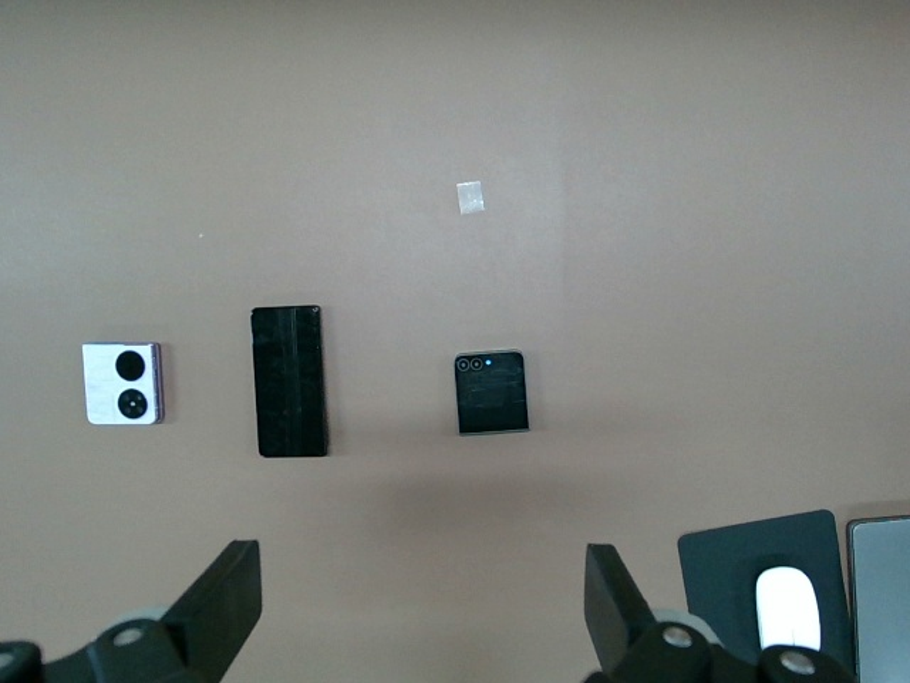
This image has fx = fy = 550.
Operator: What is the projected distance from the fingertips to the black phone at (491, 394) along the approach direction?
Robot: ~40.1 centimetres
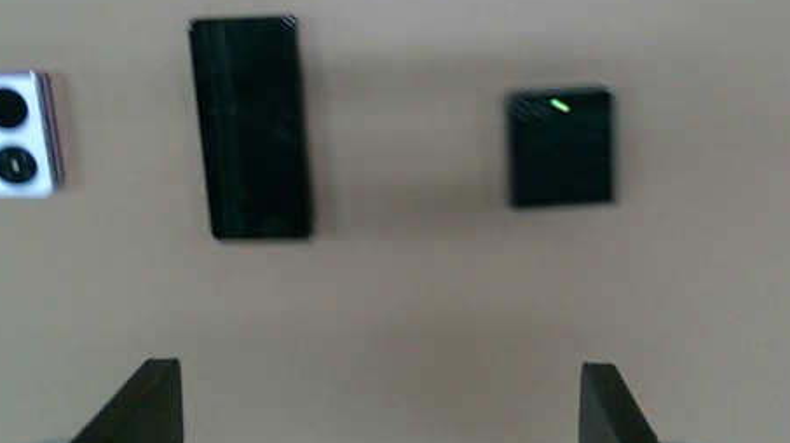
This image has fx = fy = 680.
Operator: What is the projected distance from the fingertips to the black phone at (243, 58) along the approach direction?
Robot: ~29.0 centimetres
